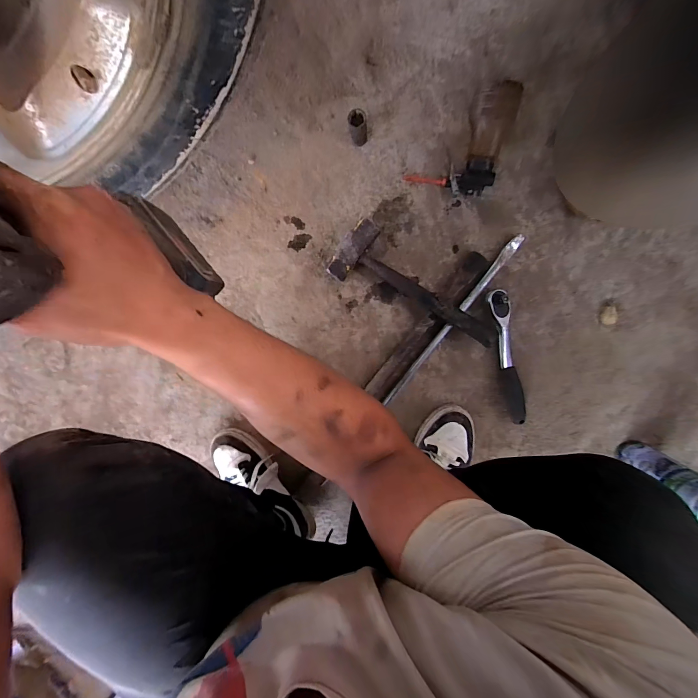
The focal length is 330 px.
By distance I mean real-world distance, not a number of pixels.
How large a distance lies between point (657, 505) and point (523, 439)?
40.6cm

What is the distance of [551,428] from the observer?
0.634m

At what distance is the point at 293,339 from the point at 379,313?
17.4 cm

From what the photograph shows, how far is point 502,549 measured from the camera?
0.660 feet

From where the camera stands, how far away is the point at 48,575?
260 millimetres

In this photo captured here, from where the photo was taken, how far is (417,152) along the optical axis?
57.8 centimetres

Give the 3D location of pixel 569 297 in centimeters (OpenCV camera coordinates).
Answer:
(41.1, -9.6, 61.2)

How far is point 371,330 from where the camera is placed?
0.622 meters

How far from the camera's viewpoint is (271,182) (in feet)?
1.976

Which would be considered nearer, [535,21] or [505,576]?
[505,576]

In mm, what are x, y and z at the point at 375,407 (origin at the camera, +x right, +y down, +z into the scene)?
(25, 53, 301)

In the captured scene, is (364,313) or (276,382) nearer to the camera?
(276,382)

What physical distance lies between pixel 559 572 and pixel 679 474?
0.487 m

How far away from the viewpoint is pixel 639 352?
1.929ft

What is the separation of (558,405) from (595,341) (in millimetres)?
134

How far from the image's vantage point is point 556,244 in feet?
1.915

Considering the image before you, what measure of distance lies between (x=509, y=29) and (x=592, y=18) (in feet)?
0.411

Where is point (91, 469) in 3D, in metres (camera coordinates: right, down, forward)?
(-0.221, 0.103, 0.282)

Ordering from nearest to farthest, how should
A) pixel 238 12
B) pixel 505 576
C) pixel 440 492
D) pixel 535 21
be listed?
pixel 505 576 → pixel 440 492 → pixel 238 12 → pixel 535 21

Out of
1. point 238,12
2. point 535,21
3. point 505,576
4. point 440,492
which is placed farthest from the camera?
point 535,21

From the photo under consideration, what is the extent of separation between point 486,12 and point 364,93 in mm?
235

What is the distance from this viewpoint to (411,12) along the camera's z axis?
55.5 centimetres

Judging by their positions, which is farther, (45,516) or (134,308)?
(45,516)
